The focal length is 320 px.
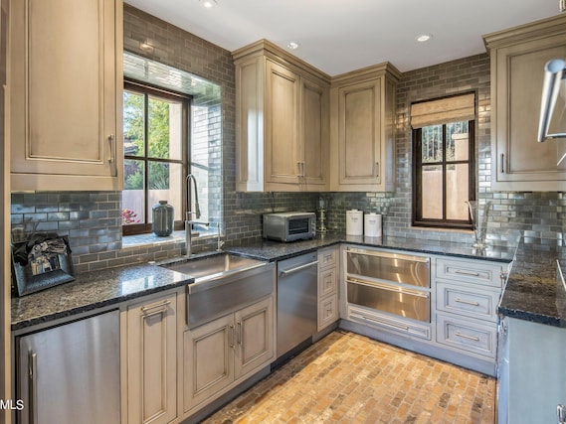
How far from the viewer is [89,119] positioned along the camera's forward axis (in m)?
1.63

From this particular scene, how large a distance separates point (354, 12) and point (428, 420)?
108 inches

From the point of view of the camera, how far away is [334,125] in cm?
356

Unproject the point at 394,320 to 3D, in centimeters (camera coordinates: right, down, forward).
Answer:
(100, 98, 293)

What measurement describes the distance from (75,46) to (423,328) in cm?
315

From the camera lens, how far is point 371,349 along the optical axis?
2.93 meters

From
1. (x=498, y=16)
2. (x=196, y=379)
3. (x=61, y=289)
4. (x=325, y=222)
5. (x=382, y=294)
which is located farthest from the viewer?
(x=325, y=222)

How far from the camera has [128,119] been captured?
2530 mm

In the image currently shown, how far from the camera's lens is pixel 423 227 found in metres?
3.39

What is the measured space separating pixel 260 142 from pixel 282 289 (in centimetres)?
124

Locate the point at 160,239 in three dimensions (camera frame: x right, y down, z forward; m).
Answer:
(-0.95, 0.22, 2.45)

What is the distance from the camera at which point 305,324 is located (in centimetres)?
279

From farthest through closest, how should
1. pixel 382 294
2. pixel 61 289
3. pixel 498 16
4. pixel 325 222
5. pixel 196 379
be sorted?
pixel 325 222, pixel 382 294, pixel 498 16, pixel 196 379, pixel 61 289

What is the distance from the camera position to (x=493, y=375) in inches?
99.1

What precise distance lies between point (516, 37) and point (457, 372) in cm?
264

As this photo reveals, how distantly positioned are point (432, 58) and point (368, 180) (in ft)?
4.19

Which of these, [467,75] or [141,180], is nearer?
[141,180]

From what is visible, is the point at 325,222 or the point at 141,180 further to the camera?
the point at 325,222

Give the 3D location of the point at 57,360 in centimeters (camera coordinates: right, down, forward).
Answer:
(-95, 63, 130)

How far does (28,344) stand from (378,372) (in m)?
2.30

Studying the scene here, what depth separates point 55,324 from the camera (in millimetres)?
1302

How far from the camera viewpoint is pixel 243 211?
3036 millimetres

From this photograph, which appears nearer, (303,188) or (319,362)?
(319,362)
